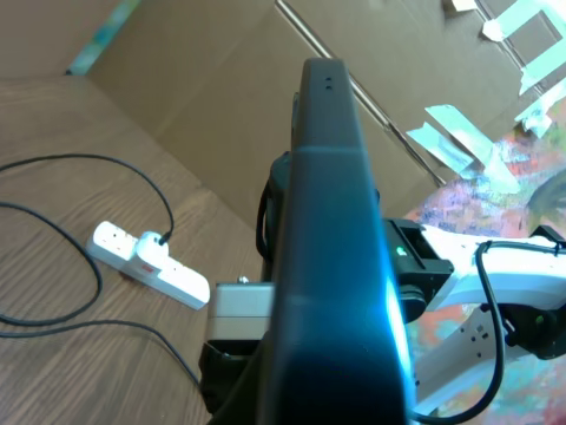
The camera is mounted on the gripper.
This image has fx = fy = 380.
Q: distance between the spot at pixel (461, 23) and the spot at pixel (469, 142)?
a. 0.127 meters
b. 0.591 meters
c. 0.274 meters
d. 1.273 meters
c.

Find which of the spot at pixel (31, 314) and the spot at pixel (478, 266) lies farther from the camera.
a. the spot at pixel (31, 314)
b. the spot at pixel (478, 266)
a.

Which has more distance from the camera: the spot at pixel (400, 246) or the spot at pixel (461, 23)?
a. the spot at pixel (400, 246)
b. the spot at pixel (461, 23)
b.

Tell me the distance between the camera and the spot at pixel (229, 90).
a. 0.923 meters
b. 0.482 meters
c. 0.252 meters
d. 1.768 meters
a.

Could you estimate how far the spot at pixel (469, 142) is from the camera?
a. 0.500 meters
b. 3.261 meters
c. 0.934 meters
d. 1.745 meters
c.

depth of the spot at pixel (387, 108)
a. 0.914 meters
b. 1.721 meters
a.

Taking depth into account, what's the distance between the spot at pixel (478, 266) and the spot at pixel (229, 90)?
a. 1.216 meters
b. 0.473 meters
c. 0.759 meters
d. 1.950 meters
c.

